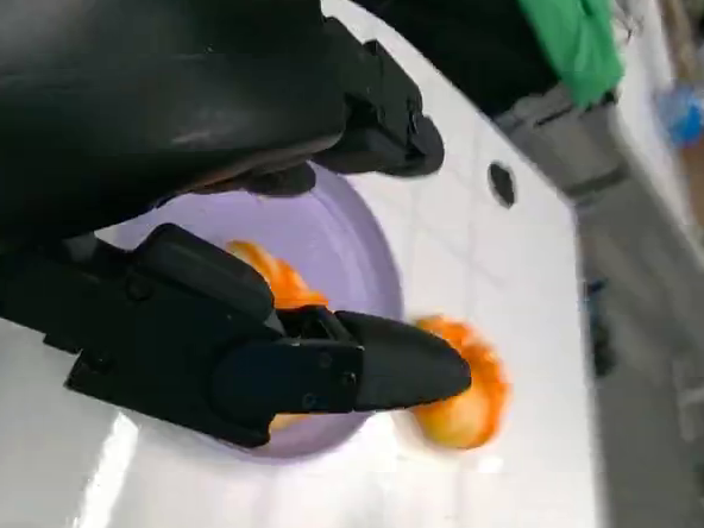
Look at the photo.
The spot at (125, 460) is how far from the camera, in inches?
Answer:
Its depth is about 8.6 in.
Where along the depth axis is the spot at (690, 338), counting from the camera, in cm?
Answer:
Somewhere near 262.0 cm.
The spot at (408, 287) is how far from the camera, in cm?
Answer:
39.2 cm or so.
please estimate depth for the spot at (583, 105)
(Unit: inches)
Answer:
It's roughly 27.9 in from the lens.
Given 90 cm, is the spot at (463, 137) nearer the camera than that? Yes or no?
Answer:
Yes.
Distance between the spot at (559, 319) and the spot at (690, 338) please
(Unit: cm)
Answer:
Estimated: 268.1 cm.
